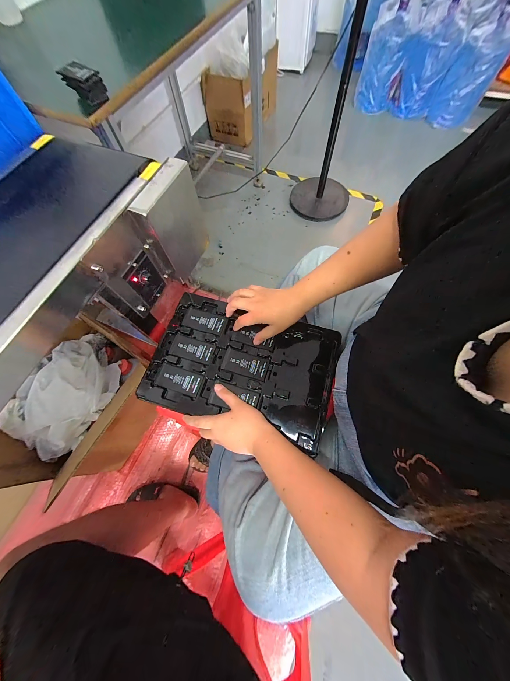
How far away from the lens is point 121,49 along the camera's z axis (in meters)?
0.929

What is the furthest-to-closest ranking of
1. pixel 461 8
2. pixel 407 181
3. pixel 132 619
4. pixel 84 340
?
pixel 407 181, pixel 461 8, pixel 84 340, pixel 132 619

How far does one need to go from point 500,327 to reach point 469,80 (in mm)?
2291

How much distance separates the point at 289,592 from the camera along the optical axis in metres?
0.328

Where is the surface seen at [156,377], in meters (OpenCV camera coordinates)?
(-0.180, 0.069, 0.421)

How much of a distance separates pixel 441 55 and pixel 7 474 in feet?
9.008

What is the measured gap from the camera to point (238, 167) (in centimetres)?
146.9

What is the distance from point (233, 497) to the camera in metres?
0.458

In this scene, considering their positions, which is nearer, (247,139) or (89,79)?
(89,79)

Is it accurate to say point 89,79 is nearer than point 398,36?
Yes

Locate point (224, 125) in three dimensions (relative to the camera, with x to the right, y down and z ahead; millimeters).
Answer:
(-204, -1420, 1518)

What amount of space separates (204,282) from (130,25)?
98.7 centimetres

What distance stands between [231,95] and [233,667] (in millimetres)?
2208

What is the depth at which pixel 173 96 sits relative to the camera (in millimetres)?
1227

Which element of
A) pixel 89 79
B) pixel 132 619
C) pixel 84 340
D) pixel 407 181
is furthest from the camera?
pixel 407 181

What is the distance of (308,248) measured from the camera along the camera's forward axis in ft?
4.201

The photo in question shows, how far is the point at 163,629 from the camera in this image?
30.4cm

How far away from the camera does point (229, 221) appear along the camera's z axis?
4.380 ft

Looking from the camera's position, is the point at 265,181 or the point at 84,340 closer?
the point at 84,340

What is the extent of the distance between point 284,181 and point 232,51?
2.249ft

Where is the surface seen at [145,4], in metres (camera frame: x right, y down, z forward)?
(-0.403, -1.239, 0.847)

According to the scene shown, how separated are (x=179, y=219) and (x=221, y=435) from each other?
122.1cm

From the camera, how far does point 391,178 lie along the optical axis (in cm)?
216.1
